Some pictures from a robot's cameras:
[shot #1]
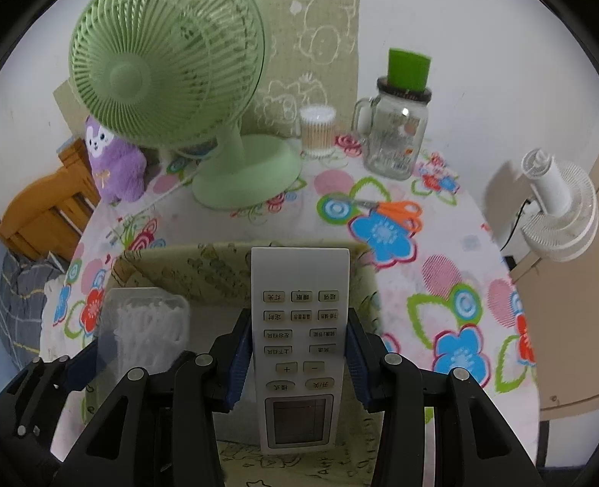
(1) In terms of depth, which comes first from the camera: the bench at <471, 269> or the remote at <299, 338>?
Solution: the remote
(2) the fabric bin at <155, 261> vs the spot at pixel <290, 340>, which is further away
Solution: the fabric bin at <155, 261>
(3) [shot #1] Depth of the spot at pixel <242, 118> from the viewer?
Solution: about 0.374 m
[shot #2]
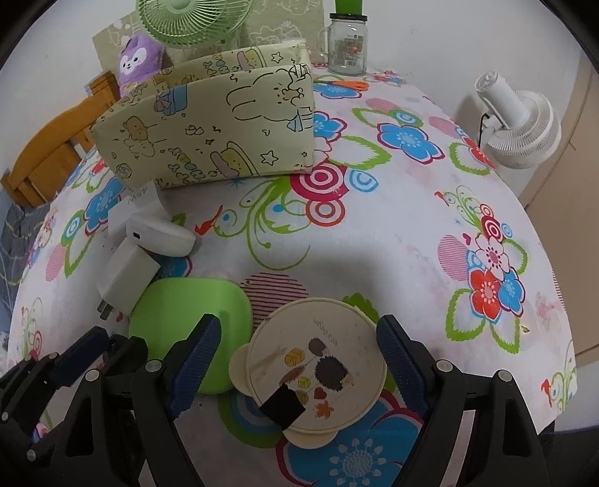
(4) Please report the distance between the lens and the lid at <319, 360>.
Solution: about 0.107 m
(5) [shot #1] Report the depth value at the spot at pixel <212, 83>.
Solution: about 0.141 m
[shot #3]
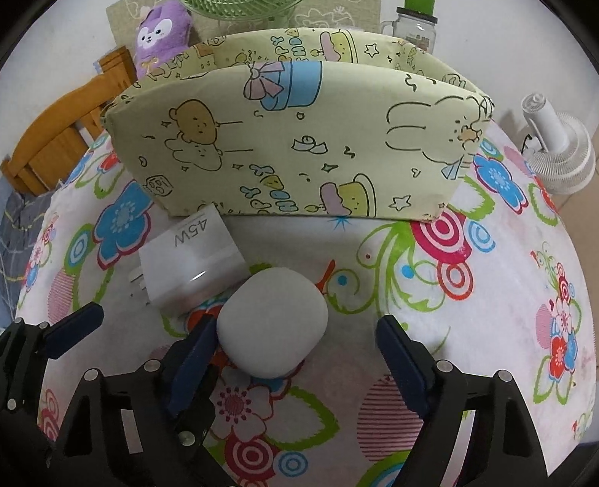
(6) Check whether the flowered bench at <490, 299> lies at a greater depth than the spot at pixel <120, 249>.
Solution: no
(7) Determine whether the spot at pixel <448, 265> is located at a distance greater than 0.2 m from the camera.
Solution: no
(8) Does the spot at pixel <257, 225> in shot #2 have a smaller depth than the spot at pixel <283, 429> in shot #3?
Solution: no
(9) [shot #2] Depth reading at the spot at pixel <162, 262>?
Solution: about 0.160 m
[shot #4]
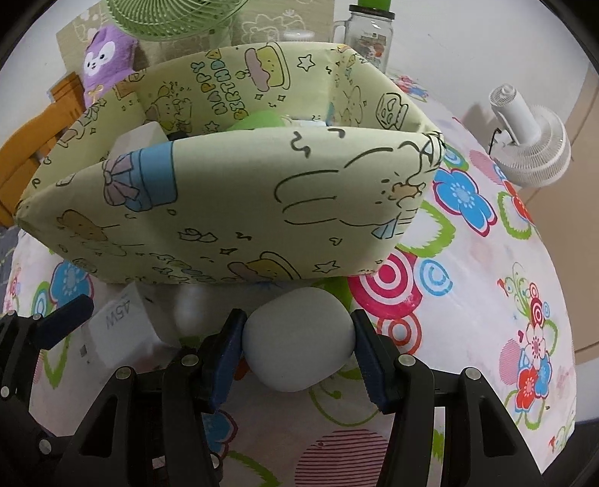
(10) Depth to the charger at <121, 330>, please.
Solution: about 0.095 m
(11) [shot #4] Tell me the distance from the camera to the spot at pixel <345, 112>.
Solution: about 0.139 m
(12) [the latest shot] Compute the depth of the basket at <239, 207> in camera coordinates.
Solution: about 0.072 m
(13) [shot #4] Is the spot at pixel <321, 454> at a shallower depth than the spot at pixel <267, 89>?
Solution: yes
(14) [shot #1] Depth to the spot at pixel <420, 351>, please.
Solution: about 0.186 m
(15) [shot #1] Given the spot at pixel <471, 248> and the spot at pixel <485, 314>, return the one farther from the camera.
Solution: the spot at pixel <471, 248>
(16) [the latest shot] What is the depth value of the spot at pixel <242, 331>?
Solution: about 0.104 m
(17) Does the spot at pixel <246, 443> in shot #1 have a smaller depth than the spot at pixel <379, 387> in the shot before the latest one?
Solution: no
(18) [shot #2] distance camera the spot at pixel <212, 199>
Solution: about 0.193 m
